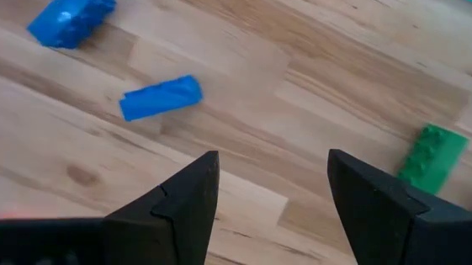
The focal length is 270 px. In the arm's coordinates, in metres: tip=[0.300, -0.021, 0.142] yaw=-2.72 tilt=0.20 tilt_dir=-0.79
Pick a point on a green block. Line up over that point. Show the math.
Green block: at (432, 158)
Spot straight below the gripper: (273, 105)
Error right in the image ≈ 0.136 m
Error up in the image ≈ -0.040 m
Image right, in the arm's axes = (cos(yaw), sin(yaw)) = (cos(-2.72), sin(-2.72)) = (-0.912, -0.409)
Image up, in the arm's axes = (-sin(yaw), cos(yaw)) = (0.409, -0.912)
Move = error right × image right + error up × image up = 0.136 × (-0.912, -0.409) + (-0.040) × (0.409, -0.912) = (-0.140, -0.019) m
Target = tip + move = (0.300, -0.021) + (-0.140, -0.019) = (0.160, -0.040) m
Length of the move = √((-0.140)² + (-0.019)²) = 0.141 m
Lined up already (within 0.02 m)? 0.141 ≥ 0.02, so no
